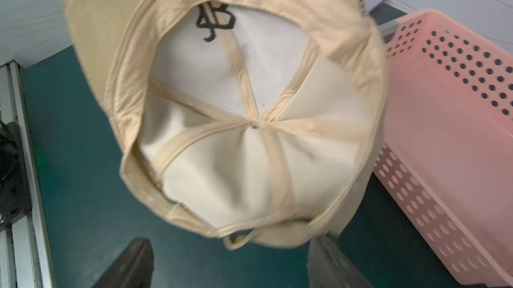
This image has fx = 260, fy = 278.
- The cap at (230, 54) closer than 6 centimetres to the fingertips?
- no
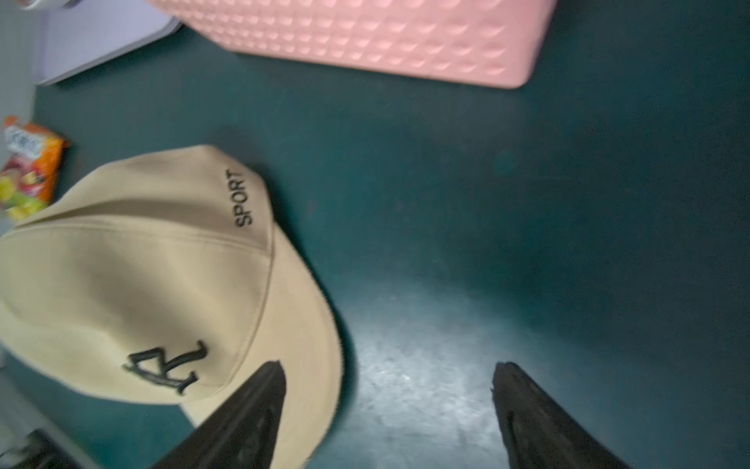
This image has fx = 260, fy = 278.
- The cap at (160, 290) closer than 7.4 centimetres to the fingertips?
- no
